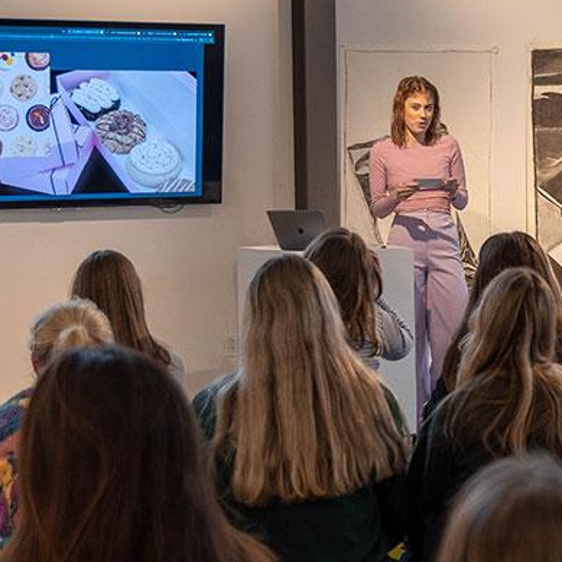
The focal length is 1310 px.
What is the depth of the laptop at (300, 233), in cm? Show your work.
Endpoints: (270, 225), (327, 226)
Actual size ≈ 27.2 cm
Size in pixels = √((327 - 270)² + (226 - 225)²) = 57 px
Depth = focal length × actual size / size in pixels = 1310 × 27.2 / 57 = 625.1 cm
